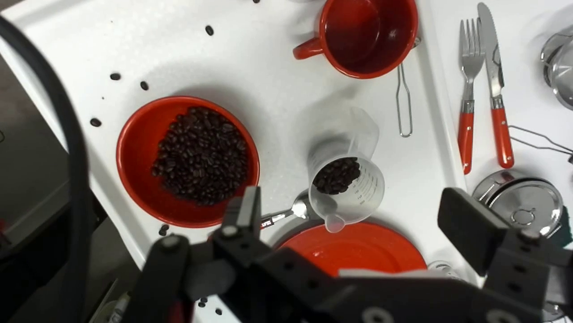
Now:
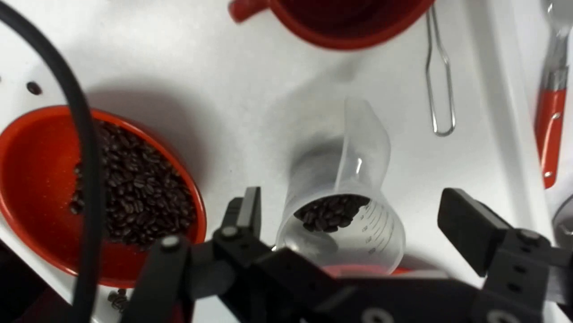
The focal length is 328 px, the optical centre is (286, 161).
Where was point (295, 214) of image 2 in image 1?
[312, 181]
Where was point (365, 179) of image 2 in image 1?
[361, 153]
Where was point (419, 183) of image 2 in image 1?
[389, 168]
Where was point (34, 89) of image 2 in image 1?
[144, 86]
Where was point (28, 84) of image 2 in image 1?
[141, 83]
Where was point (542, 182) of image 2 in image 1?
[463, 171]
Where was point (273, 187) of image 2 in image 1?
[295, 165]
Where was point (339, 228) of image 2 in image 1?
[339, 192]
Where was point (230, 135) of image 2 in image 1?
[272, 127]
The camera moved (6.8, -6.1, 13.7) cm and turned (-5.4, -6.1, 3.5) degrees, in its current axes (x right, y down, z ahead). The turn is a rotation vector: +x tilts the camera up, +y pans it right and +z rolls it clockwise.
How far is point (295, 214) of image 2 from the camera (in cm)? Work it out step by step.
In image 1: (312, 181)
Lens distortion: small
With the camera's turn undone = (312, 181) rotated by (5.4, 6.1, -3.5) degrees = (348, 147)
Disparity in y = 147 - 214 = -67 px
Pixels from centre = 147 - 161 = -14 px
Depth = (focal length × move down - pixels from centre × move ahead) / disparity = (328 × (-6.1) - (-14) × 13.7) / (-67) = (-2000.8 - (-191.8)) / (-67) = -1809 / (-67) = 27.0 cm
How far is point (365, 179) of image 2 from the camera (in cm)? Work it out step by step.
In image 1: (361, 153)
Lens distortion: small
With the camera's turn undone = (361, 153) rotated by (5.4, 6.1, -3.5) degrees = (398, 115)
Disparity in y = 115 - 179 = -64 px
Pixels from centre = 115 - 161 = -46 px
Depth = (focal length × move down - pixels from centre × move ahead) / disparity = (328 × (-6.1) - (-46) × 13.7) / (-64) = (-2000.8 - (-630.2)) / (-64) = -1370.6 / (-64) = 21.4 cm
